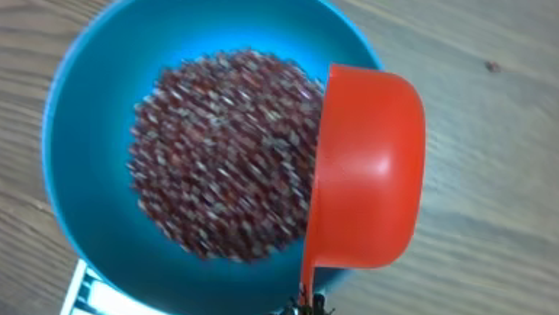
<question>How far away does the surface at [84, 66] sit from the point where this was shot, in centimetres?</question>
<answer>I'd say 23.6 cm.</answer>
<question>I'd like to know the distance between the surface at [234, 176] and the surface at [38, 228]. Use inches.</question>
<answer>approx 6.0 in</answer>
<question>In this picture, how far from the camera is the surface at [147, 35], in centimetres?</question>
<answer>Approximately 25.6 cm.</answer>
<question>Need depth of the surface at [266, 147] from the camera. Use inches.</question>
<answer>10.6 in or so.</answer>
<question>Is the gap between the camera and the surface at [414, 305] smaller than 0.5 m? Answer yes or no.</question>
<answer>yes</answer>
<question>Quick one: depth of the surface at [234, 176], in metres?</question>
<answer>That's 0.269 m.</answer>
